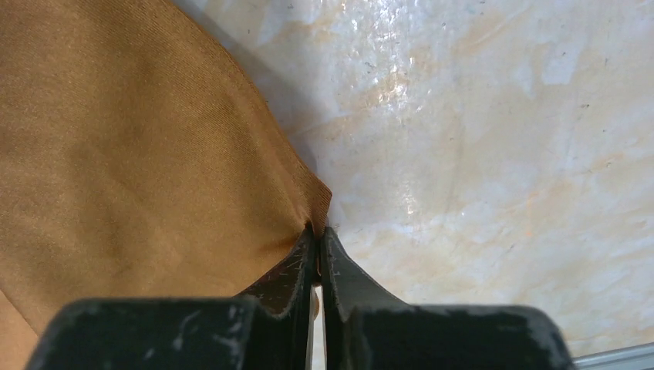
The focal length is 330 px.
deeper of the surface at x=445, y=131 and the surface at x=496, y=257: The surface at x=496, y=257
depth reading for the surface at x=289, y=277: 3.5 inches
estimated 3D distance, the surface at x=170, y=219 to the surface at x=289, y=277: 3.0 inches
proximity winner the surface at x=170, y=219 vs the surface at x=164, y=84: The surface at x=164, y=84
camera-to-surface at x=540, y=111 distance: 5.0 inches
